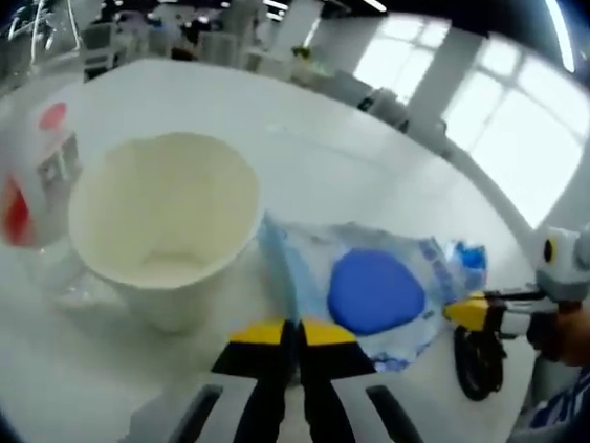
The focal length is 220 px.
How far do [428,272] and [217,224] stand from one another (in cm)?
21.3

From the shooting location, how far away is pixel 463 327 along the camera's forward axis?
0.572ft

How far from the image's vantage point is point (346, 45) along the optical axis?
12.005ft

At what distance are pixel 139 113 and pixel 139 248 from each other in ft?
0.84

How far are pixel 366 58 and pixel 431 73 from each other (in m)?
1.65

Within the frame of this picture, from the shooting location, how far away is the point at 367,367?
65mm

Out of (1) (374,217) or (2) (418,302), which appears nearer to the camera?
(2) (418,302)

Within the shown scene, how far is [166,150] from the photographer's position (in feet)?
0.27

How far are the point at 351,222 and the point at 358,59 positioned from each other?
4.68m

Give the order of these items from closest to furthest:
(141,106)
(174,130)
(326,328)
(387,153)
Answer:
(326,328), (174,130), (141,106), (387,153)

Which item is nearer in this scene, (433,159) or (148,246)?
(148,246)

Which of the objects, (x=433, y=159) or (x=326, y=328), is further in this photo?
(x=433, y=159)

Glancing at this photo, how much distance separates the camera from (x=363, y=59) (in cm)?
333.4

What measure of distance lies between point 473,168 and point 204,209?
2.70 meters

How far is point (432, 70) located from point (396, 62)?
817 millimetres

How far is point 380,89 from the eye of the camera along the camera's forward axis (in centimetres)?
229.3

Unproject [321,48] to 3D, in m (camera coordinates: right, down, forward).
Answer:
(0.668, -4.234, 4.219)

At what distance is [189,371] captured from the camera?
0.281 feet

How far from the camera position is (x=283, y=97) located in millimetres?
536

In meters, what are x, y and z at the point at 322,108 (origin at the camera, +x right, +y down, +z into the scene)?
(0.085, -0.347, 0.618)

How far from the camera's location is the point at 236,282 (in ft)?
0.45

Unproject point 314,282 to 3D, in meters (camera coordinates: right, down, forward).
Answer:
(0.014, 0.041, 0.146)

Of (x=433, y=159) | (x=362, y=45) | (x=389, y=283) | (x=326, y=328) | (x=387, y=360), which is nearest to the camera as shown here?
(x=326, y=328)
